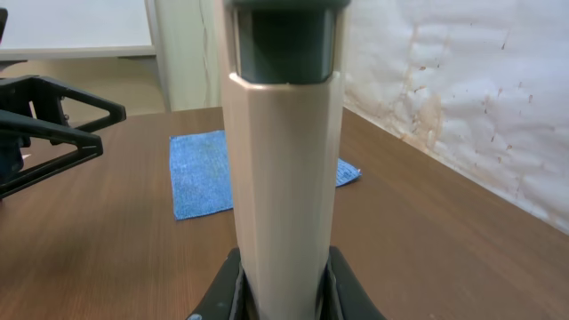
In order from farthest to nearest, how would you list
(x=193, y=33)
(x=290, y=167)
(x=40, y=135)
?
1. (x=193, y=33)
2. (x=40, y=135)
3. (x=290, y=167)

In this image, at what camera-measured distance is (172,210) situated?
42.9cm

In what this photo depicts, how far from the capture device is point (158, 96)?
1.41m

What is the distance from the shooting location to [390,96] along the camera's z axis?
0.67 metres

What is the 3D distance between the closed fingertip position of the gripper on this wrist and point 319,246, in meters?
0.04

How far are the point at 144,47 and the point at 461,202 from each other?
1.33 metres

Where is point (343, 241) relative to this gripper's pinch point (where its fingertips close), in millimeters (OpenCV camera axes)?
(78, 72, 277)

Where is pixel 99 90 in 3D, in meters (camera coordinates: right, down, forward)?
(-0.823, -0.322, 1.296)

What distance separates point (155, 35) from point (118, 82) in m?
0.27

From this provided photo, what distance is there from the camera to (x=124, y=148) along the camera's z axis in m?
0.62

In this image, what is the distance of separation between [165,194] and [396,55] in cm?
55.0

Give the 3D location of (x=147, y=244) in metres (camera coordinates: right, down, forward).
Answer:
(-0.172, 0.104, 0.368)

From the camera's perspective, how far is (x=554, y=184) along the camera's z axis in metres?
0.40

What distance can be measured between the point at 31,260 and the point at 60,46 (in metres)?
1.15

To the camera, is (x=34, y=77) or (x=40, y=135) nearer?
(x=40, y=135)

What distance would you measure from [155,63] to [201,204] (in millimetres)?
1143

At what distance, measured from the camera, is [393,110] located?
671 millimetres

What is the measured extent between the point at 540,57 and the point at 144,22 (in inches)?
52.90

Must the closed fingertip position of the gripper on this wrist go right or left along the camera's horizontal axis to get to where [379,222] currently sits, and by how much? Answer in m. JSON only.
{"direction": "right", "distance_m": 0.135}

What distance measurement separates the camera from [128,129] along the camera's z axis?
0.71 metres

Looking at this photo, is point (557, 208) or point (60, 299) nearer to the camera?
point (60, 299)

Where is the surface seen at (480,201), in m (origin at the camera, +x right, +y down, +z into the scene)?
(0.308, 0.061, 0.451)

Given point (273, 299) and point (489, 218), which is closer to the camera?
point (273, 299)

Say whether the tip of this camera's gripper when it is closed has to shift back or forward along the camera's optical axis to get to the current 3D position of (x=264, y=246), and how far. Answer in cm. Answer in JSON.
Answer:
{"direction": "back", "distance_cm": 3.5}

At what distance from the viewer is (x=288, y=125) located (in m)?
0.05

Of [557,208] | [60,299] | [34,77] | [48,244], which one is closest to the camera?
[34,77]

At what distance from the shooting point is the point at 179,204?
17.23 inches
